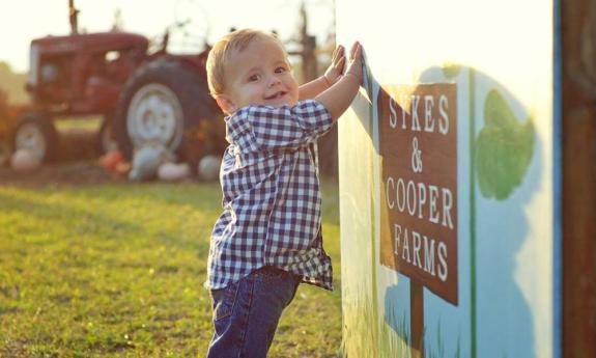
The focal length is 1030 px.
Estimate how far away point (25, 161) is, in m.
10.469
